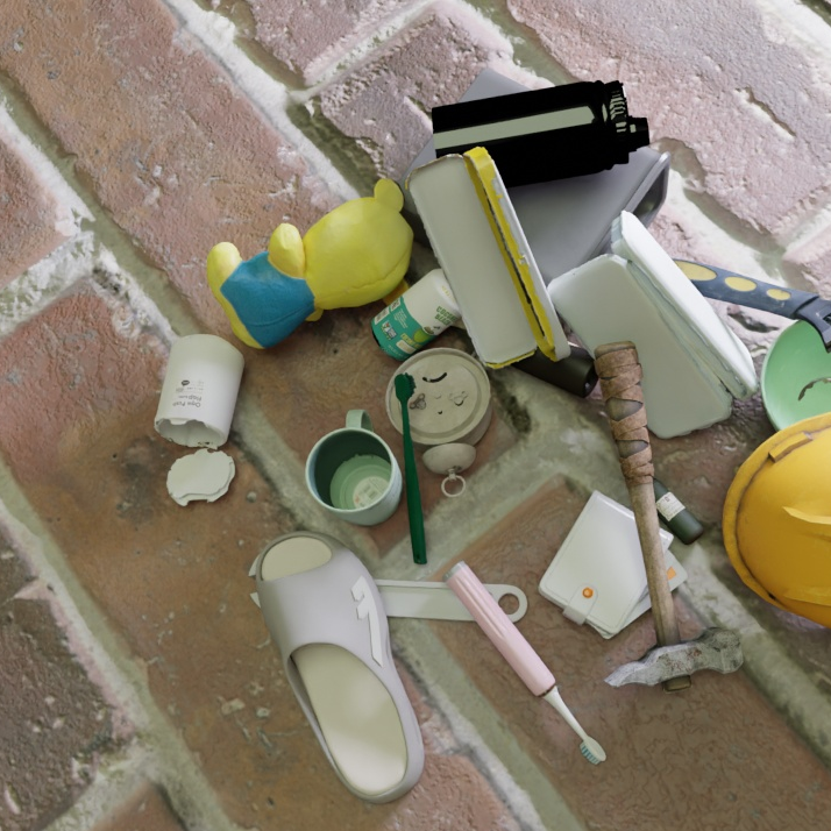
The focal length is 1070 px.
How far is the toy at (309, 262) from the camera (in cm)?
107.5
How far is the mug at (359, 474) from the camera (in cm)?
103.2
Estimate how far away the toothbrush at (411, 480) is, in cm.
102.4
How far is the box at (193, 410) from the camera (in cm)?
108.4
